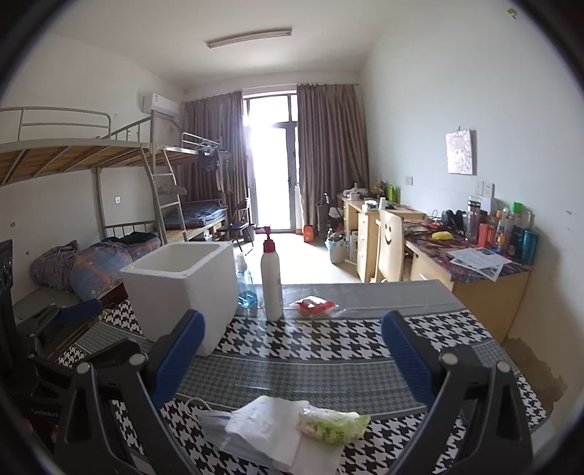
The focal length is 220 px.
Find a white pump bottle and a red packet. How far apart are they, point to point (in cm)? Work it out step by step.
White pump bottle: pixel (272, 278), depth ~ 43.2 cm
Red packet: pixel (313, 305), depth ~ 46.9 cm
Gap in the image plane ~ 10.6 cm
Depth gap = 46.9 - 43.2 = 3.7 cm
Distance = sqrt(gap in the image plane**2 + depth gap**2) = sqrt(10.6**2 + 3.7**2) = 11.2 cm
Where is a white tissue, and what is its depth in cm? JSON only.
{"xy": [262, 424], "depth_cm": 17.9}
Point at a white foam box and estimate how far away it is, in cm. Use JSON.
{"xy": [182, 278], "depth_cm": 29.5}
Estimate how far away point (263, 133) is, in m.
3.676
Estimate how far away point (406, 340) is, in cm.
8.1
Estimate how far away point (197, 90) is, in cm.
326.8
